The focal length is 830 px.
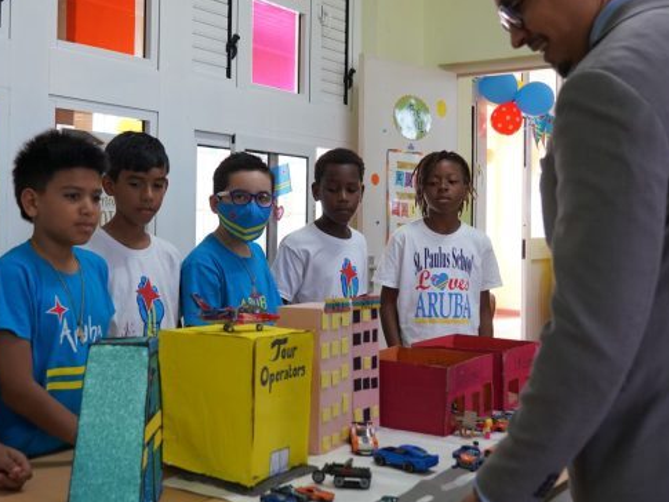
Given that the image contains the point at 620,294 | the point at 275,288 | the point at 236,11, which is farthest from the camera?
the point at 236,11

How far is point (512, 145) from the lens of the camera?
921 cm

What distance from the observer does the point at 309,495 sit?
4.78 ft

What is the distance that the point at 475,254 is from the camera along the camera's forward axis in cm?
346

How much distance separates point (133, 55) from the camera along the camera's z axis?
363 cm

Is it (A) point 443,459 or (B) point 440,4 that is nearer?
(A) point 443,459

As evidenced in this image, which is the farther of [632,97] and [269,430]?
[269,430]

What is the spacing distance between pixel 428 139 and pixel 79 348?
3.62 meters

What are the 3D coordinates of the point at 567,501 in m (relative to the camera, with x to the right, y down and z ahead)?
(0.47, 0.51, 1.75)

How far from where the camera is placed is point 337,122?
4938 mm

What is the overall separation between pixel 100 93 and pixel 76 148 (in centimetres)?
146

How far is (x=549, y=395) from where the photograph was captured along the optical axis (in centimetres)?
109

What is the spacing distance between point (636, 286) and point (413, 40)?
4585 millimetres

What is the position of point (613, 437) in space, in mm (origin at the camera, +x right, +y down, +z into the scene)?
(364, 244, 1121)

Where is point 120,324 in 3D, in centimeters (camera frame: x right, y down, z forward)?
(-65, 22, 250)

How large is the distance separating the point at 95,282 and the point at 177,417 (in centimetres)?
60

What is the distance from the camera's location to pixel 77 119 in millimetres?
3404

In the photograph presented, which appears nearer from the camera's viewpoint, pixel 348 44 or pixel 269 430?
pixel 269 430

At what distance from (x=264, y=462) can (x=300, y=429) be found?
0.43 ft

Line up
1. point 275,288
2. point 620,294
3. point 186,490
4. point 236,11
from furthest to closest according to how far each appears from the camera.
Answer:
point 236,11
point 275,288
point 186,490
point 620,294

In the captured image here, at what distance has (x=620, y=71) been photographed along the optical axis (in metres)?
1.06

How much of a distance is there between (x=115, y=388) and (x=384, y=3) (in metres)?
4.33

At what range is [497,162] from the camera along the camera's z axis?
30.2 ft
